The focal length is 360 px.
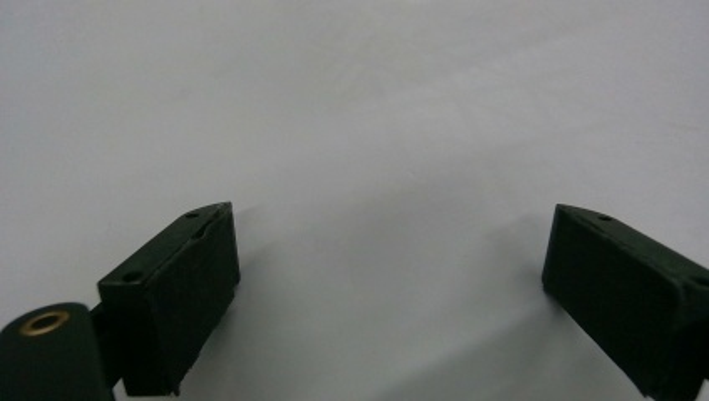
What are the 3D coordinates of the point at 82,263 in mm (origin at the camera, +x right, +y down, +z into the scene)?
(-83, 19, 110)

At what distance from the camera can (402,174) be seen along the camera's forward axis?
0.122m

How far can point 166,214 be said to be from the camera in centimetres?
11.7

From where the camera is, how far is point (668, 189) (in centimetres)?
11.7

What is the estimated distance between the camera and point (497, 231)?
4.40 inches

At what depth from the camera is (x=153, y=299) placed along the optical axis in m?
0.060

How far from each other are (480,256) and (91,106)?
152 millimetres

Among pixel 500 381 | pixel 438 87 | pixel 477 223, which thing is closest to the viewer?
pixel 500 381

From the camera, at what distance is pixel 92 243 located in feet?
0.369

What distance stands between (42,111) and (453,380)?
0.564 ft

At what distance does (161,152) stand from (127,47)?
0.201 feet

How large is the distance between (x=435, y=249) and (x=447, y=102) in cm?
5.9

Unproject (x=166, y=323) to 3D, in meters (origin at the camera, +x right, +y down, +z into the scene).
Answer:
(-0.033, 0.022, 0.064)

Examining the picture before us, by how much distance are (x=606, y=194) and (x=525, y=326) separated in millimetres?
54

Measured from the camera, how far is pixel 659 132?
0.419 ft

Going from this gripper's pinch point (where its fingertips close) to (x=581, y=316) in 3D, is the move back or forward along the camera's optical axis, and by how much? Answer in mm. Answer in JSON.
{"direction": "back", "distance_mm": 35}

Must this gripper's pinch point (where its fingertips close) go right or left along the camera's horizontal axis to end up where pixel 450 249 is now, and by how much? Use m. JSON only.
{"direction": "right", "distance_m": 0.019}

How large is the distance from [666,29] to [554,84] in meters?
0.062

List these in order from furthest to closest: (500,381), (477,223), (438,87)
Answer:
(438,87) → (477,223) → (500,381)

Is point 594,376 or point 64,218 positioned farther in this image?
point 64,218

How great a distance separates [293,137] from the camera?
0.425ft

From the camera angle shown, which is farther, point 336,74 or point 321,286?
point 336,74

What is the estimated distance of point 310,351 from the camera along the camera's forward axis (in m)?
0.097

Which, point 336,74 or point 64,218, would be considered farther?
point 336,74

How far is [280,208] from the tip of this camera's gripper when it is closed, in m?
0.034

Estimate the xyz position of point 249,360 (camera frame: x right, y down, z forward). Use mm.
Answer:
(-28, 42, 96)

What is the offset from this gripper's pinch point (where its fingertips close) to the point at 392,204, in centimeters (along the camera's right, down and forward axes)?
(0.2, -0.6, 0.3)
